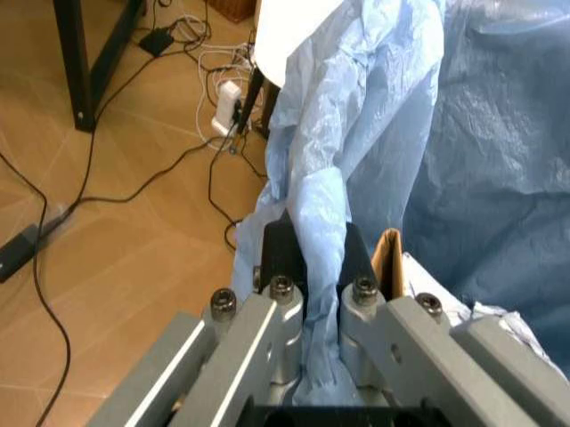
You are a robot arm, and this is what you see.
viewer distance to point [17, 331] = 70.7 cm
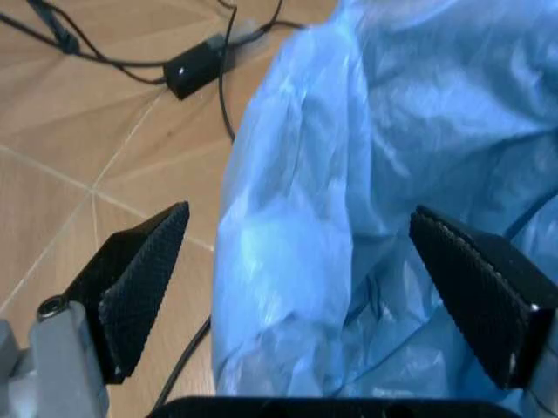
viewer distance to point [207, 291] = 34.6 cm
